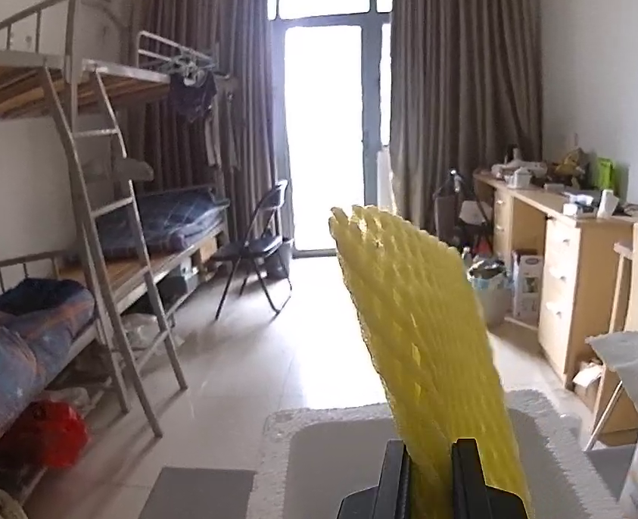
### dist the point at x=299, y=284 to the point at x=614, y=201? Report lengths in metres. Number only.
2.2

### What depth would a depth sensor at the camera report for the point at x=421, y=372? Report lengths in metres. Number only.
0.1

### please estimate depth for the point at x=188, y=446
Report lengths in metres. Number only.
1.6

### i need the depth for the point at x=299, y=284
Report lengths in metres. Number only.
3.3

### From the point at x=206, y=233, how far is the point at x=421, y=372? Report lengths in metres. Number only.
3.2

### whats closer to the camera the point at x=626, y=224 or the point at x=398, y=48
point at x=626, y=224

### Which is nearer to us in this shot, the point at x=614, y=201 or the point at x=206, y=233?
point at x=614, y=201

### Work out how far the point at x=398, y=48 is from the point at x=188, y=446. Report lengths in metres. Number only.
3.0

